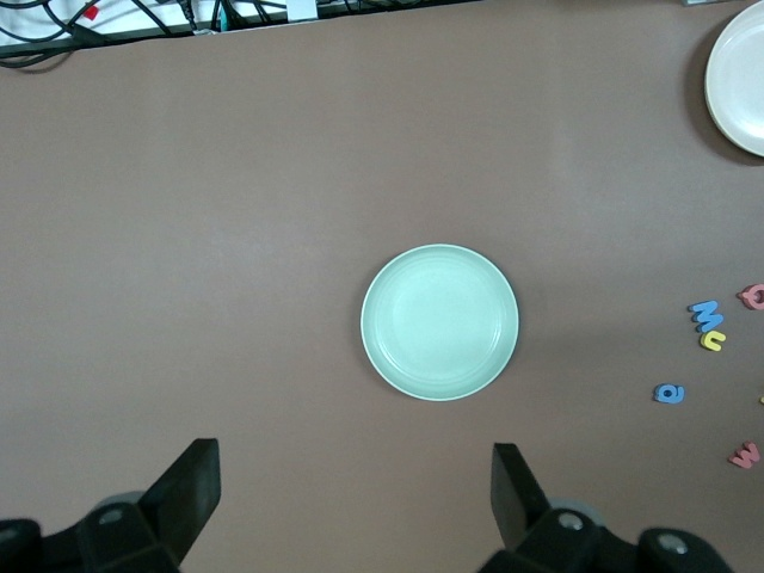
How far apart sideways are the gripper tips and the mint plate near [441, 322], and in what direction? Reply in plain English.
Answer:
About 8.1 centimetres to the right, I think.
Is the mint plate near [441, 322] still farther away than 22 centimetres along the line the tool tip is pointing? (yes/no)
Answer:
yes
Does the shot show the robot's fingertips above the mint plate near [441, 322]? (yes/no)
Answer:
No.
